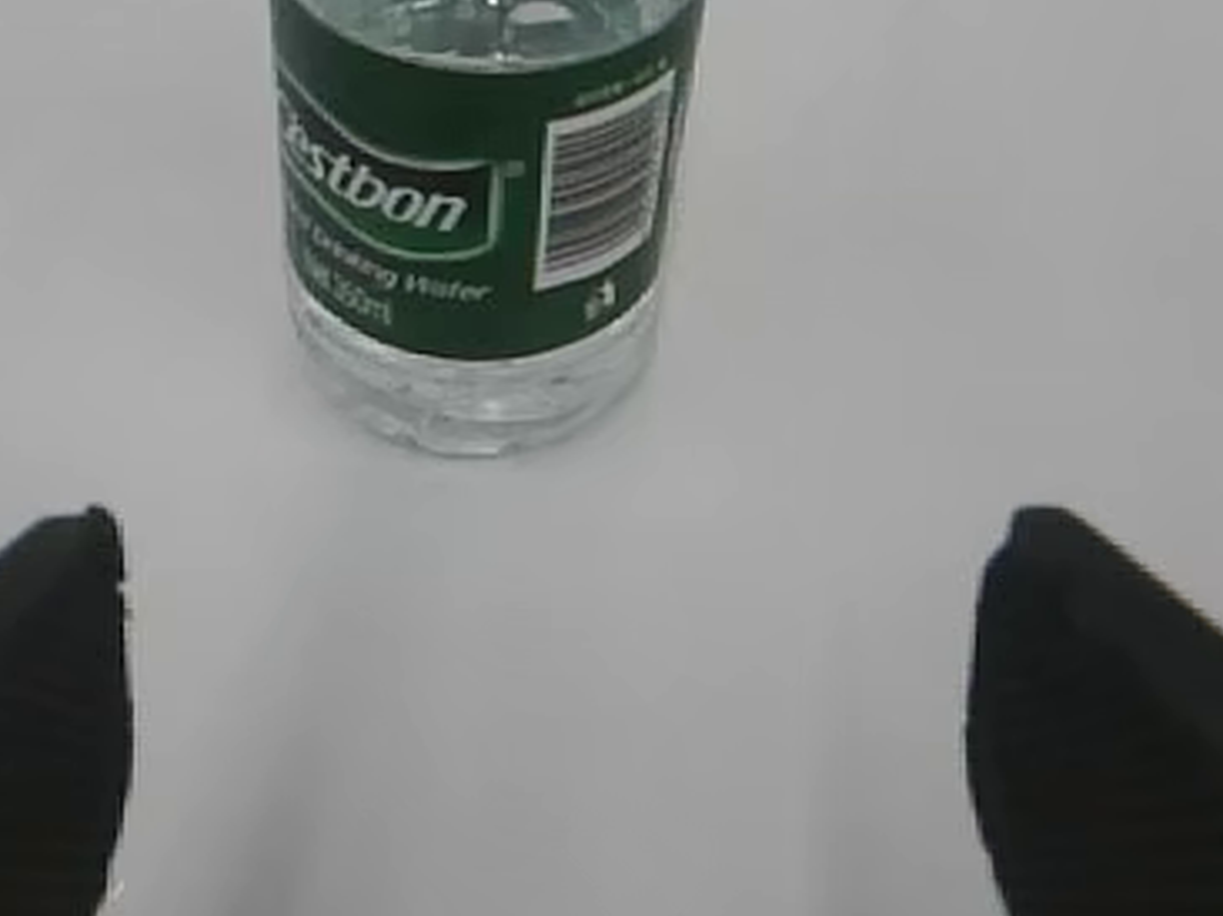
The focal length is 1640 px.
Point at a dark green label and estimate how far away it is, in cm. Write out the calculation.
Pixel: (472, 212)
Opposite edges: (286, 169), (670, 175)
Size in pixels = √((670 - 286)² + (175 - 169)²) = 384 px
True size ≈ 5.3 cm
Depth = focal length × true size / size in pixels = 1640 × 5.3 / 384 = 22.6 cm
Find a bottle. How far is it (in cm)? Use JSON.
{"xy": [479, 295], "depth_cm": 22.4}
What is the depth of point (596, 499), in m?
0.250
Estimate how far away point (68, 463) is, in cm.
25.0
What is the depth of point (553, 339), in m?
0.234
